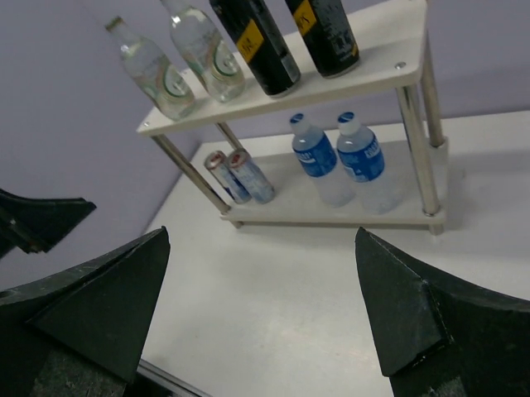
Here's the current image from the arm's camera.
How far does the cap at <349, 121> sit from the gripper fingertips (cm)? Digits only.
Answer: 36.1
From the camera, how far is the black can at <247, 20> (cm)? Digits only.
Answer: 36.8
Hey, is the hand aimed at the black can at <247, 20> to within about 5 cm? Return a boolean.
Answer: True
